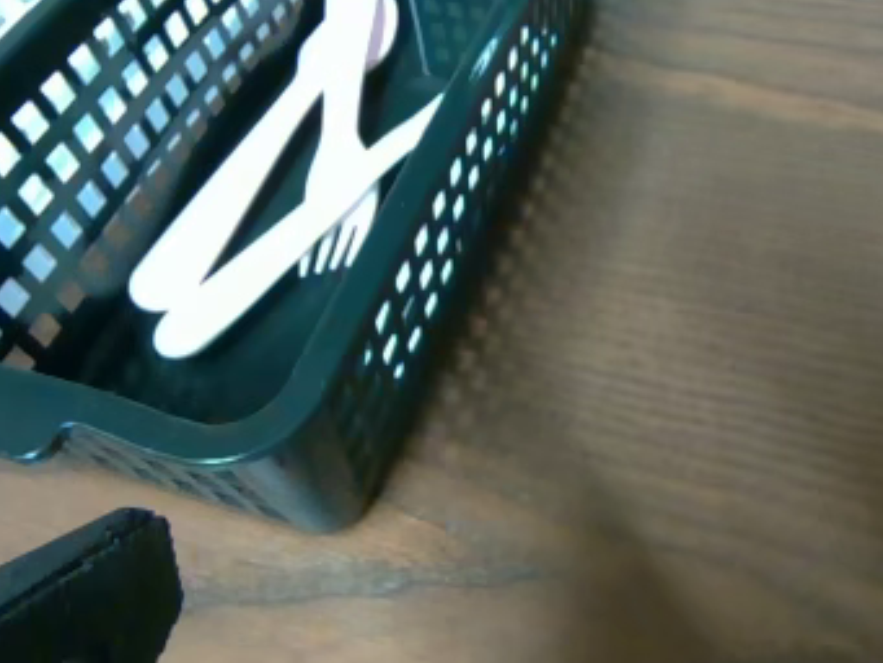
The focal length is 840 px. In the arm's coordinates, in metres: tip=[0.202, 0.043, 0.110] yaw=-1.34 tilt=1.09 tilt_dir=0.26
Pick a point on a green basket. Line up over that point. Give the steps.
Green basket: pixel (50, 418)
Where the gripper would land: below the image
Error right in the image ≈ -0.092 m
Error up in the image ≈ 0.039 m
Image right, in the arm's axes = (cos(yaw), sin(yaw)) = (cos(-1.34), sin(-1.34)) = (0.229, -0.973)
Image up, in the arm's axes = (-sin(yaw), cos(yaw)) = (0.973, 0.229)
Move = error right × image right + error up × image up = -0.092 × (0.229, -0.973) + 0.039 × (0.973, 0.229) = (0.017, 0.098) m
Goal = tip + move = (0.202, 0.043) + (0.017, 0.098) = (0.219, 0.141) m
Length of the move = √(0.017² + 0.098²) = 0.099 m
Lined up already (within 0.02 m)? 0.099 ≥ 0.02, so no
